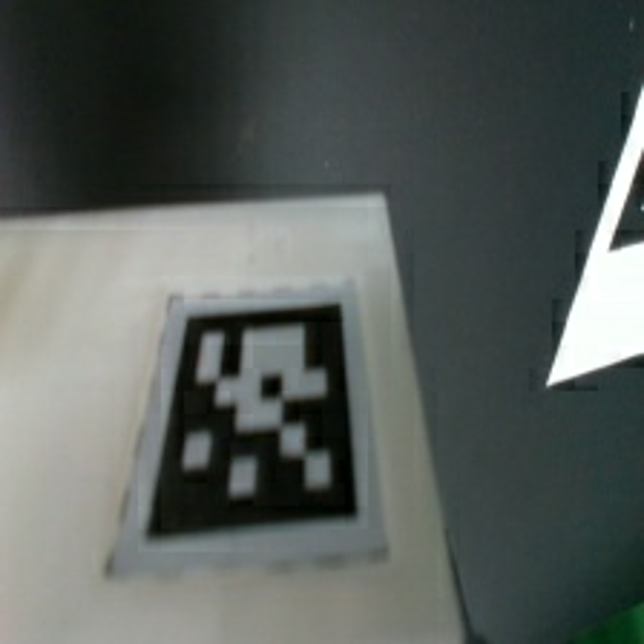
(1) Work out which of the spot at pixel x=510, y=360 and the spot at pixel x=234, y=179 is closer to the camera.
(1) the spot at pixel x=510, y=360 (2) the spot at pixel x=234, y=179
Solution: (2) the spot at pixel x=234, y=179
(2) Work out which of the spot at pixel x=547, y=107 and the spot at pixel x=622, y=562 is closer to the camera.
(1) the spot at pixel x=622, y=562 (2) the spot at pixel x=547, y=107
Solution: (2) the spot at pixel x=547, y=107
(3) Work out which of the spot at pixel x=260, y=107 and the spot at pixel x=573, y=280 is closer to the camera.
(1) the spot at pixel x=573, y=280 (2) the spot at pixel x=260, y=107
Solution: (2) the spot at pixel x=260, y=107
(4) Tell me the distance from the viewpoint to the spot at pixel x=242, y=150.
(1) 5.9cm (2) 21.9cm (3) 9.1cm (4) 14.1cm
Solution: (4) 14.1cm
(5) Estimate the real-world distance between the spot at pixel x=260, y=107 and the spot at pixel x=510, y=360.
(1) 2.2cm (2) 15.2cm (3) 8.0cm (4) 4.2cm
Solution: (2) 15.2cm
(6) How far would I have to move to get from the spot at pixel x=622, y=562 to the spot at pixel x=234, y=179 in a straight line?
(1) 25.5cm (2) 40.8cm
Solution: (2) 40.8cm
